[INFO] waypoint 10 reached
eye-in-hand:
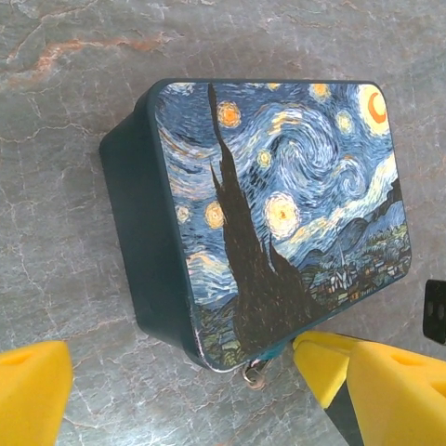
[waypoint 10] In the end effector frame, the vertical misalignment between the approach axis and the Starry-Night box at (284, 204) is 0.001 metres up.
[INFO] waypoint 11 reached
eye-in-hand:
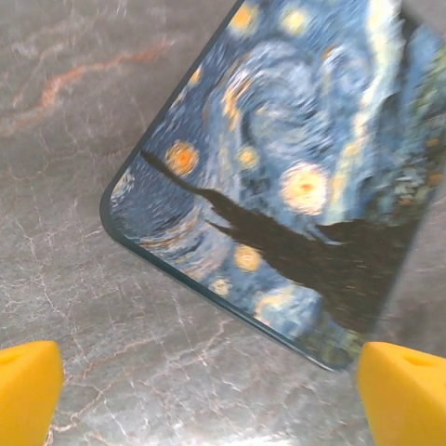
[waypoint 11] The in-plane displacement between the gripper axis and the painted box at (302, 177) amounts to 0.040 metres to the right and 0.021 metres up.
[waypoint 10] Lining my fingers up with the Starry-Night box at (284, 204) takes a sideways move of 0.037 metres to the right.
